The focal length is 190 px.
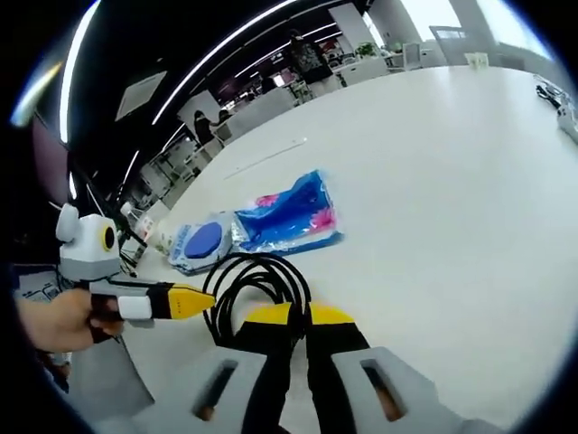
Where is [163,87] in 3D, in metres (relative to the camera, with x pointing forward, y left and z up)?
(2.766, 3.117, 3.101)

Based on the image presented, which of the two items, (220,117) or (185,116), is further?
(185,116)

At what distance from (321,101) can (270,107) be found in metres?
0.446

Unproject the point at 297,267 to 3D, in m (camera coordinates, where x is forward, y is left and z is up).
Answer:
(0.185, 0.000, -0.046)

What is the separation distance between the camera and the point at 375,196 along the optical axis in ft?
0.635

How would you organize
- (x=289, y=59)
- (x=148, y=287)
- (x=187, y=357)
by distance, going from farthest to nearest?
(x=289, y=59) > (x=187, y=357) > (x=148, y=287)

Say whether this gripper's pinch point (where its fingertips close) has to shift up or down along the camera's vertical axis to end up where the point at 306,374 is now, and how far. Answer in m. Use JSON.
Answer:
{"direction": "down", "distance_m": 0.058}

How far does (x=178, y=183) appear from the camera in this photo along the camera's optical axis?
4.648m

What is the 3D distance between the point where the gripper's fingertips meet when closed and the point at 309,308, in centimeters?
3.1

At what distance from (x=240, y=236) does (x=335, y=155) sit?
19.4 cm

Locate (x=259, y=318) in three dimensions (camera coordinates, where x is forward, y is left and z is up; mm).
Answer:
(82, 18, -48)

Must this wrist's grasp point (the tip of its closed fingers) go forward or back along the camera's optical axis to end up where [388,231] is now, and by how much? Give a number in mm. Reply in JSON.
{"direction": "forward", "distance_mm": 29}

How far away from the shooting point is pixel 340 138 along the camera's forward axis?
0.334 m

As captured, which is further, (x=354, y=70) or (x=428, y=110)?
(x=354, y=70)

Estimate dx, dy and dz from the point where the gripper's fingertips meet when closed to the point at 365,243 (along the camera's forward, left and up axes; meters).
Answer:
(0.035, -0.049, 0.034)

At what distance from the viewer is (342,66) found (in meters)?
2.081

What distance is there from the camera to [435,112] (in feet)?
0.795

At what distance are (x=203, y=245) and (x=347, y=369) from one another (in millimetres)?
305

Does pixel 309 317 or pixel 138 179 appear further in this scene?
pixel 138 179

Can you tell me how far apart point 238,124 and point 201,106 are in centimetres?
476.9

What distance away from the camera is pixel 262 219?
230mm

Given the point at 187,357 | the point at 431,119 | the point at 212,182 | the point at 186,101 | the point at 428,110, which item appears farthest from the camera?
the point at 186,101

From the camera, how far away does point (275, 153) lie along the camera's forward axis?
18.16 inches

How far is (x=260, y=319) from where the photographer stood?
82 mm

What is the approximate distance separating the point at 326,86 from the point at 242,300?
107.93 inches

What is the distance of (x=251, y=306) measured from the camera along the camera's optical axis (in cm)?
17.8

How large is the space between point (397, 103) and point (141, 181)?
6437 millimetres
